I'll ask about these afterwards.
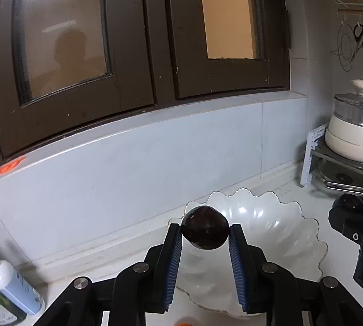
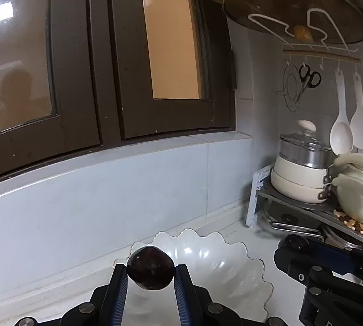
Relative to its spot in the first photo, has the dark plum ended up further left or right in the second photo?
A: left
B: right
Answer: A
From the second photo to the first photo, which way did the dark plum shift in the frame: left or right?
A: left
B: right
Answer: B
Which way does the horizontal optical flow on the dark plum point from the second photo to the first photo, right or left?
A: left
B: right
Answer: B
